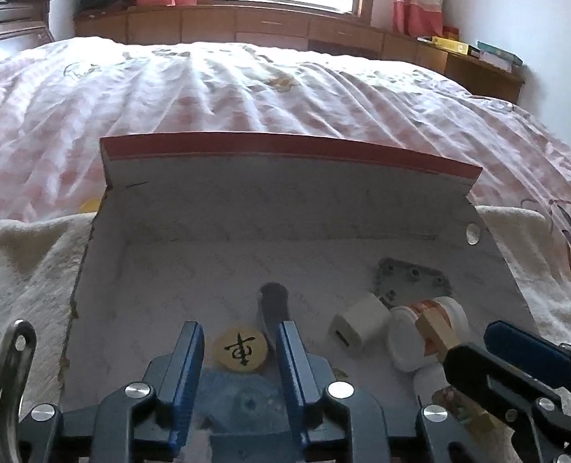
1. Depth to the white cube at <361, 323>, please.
about 18 cm
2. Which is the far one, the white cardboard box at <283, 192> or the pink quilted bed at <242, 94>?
the pink quilted bed
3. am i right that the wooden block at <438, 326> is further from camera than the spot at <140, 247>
no
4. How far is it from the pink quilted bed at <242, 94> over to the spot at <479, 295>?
about 36 cm
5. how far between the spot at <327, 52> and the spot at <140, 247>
about 232 cm
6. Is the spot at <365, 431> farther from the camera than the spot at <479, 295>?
no
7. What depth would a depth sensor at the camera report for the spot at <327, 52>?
about 207 cm
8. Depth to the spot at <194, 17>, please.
about 175 cm
